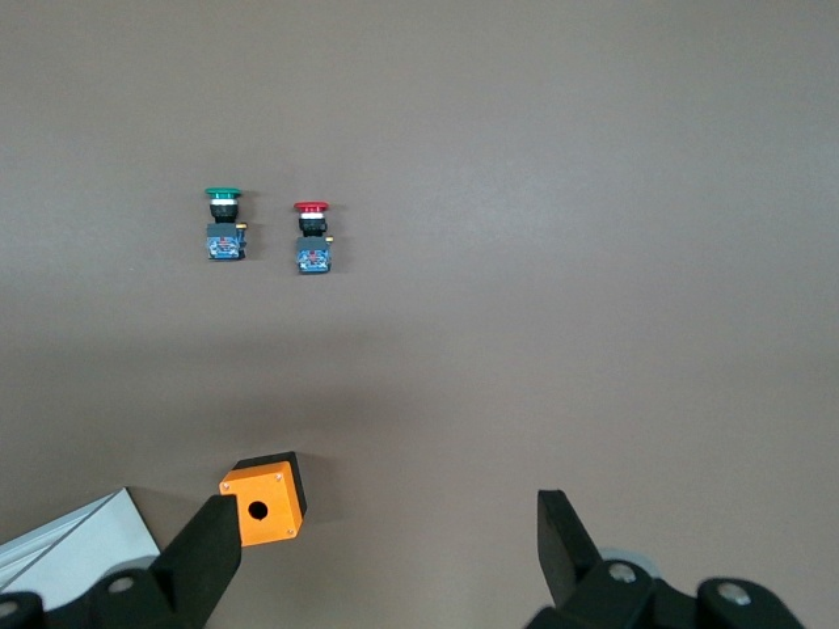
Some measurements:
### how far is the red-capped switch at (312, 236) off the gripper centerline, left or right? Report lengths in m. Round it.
About 0.11 m to the left, I think.

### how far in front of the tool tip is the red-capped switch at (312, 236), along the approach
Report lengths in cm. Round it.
The red-capped switch at (312, 236) is 42 cm ahead.

